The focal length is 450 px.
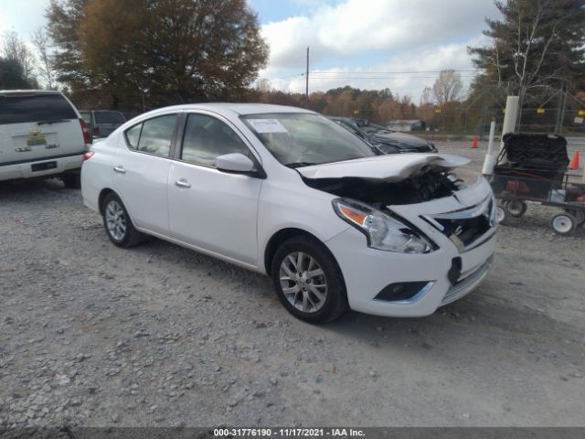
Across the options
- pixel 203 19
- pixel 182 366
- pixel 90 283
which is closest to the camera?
pixel 182 366

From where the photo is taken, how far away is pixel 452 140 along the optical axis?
31.1 m

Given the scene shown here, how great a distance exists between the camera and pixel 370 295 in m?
3.13

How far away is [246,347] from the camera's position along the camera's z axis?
328 cm

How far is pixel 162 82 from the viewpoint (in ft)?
113

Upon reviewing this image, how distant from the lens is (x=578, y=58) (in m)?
35.3

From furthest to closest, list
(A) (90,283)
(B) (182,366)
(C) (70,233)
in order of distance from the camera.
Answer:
(C) (70,233) > (A) (90,283) > (B) (182,366)

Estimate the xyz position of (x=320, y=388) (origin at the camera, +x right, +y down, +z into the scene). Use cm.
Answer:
(18, 106, 282)

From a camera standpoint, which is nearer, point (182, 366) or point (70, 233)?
point (182, 366)

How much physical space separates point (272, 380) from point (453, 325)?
161cm

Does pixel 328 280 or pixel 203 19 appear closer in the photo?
pixel 328 280

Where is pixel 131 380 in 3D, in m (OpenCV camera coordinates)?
(-1.03, 1.03, 2.86)

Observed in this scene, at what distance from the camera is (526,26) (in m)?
34.4

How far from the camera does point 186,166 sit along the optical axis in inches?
169

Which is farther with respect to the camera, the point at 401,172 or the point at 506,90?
the point at 506,90

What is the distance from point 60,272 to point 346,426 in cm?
355

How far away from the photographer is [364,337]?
3.43 metres

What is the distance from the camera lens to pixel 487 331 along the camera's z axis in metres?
3.50

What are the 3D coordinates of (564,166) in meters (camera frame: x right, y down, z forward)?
(3.90, -0.75, 6.41)

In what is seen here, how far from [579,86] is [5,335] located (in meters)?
44.2

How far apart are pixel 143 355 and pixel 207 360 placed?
0.47 metres

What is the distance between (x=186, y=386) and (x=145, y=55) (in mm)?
34497

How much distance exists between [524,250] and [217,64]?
30.9 m
